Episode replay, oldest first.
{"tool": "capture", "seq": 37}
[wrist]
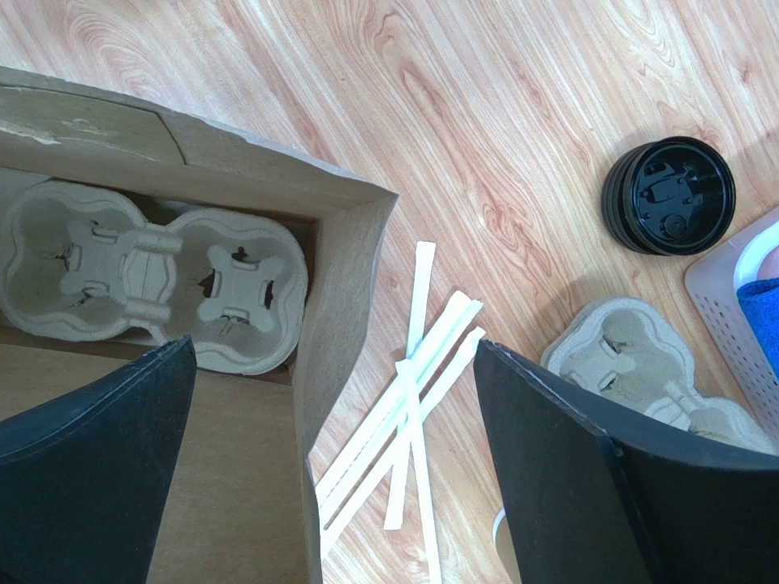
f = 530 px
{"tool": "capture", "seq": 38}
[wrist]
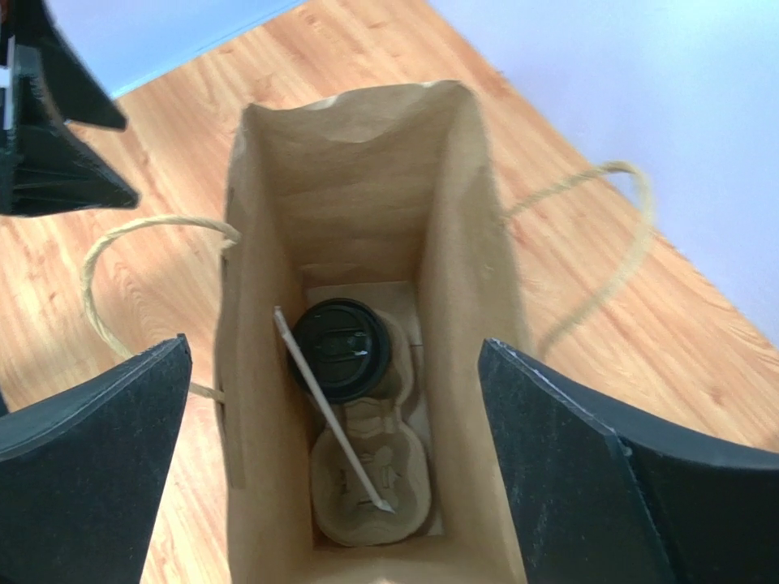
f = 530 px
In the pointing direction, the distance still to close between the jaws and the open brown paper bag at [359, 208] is twenty-three centimetres.
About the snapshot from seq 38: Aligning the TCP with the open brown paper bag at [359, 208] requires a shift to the right.
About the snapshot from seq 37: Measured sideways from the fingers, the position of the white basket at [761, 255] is twenty-eight centimetres to the right.
